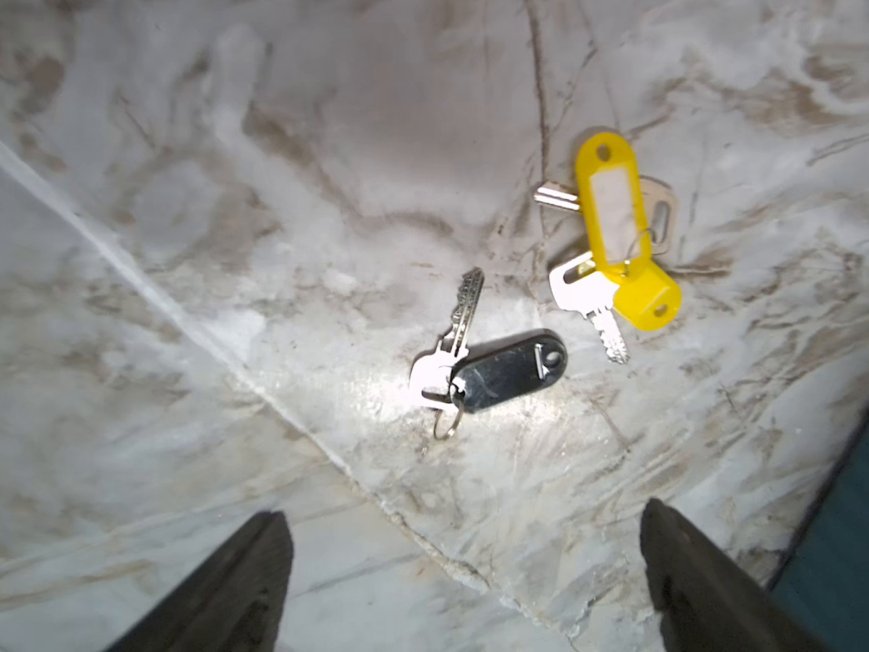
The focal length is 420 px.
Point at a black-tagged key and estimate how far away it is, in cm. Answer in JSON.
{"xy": [513, 372], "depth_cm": 16.5}
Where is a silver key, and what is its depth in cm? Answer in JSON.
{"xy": [583, 294], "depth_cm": 16.3}
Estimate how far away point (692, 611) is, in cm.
7.5
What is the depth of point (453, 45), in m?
0.129
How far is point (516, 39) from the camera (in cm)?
13.2
